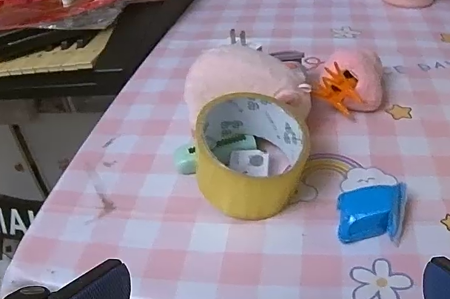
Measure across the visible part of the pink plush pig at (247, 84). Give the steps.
True size ≈ 10.4 cm
Edge pixels: (184, 88), (305, 81)
Size in pixels = sqrt((305 - 184)^2 + (88 - 81)^2) = 121 px
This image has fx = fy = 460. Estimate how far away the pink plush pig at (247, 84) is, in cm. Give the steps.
Distance = focal length * true size / size in pixels = 460 * 10.4 / 121 = 39.5 cm
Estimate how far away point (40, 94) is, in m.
0.554
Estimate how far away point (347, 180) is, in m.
0.360
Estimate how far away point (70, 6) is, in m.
0.579
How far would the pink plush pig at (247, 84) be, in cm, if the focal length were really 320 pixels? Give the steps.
Distance = focal length * true size / size in pixels = 320 * 10.4 / 121 = 27.5 cm
